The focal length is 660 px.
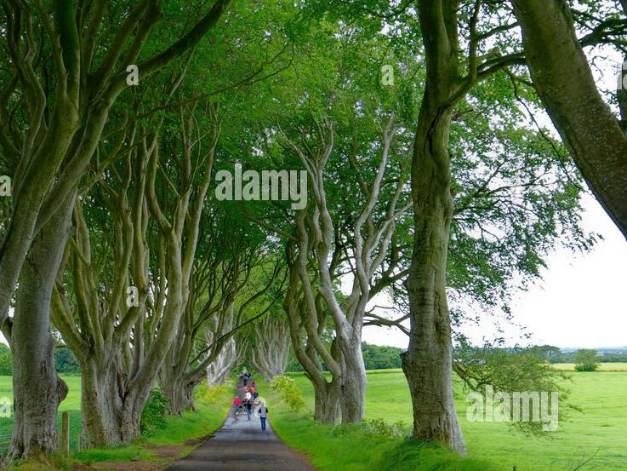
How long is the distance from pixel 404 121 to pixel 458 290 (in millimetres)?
7282

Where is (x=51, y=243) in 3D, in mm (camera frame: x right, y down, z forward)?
(-4972, 144, 12070)

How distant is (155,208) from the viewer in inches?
744

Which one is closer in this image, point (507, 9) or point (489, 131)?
point (507, 9)

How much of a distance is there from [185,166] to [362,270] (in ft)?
22.3

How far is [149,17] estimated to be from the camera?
403 inches

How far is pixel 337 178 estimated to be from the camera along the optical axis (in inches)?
1006

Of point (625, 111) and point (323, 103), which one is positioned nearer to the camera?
point (625, 111)

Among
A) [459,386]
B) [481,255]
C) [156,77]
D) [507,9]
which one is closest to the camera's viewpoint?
[507,9]

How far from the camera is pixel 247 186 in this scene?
24.0 metres

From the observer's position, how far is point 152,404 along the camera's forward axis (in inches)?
1021

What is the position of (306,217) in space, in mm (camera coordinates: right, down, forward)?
(-283, -662, 24049)

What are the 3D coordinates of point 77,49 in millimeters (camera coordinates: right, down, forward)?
(-3454, -2718, 9315)

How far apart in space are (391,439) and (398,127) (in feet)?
36.0

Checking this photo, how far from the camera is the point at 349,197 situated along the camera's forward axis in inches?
1013

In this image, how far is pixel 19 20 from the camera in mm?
10232

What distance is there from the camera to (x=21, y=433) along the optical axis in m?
12.6

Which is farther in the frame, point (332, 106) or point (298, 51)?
point (332, 106)

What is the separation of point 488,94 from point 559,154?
9.07 ft

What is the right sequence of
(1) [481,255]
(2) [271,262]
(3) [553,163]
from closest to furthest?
(3) [553,163]
(1) [481,255]
(2) [271,262]

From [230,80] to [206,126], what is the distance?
17.0 feet

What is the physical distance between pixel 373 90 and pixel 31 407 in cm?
1279

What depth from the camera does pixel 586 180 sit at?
21.7 ft
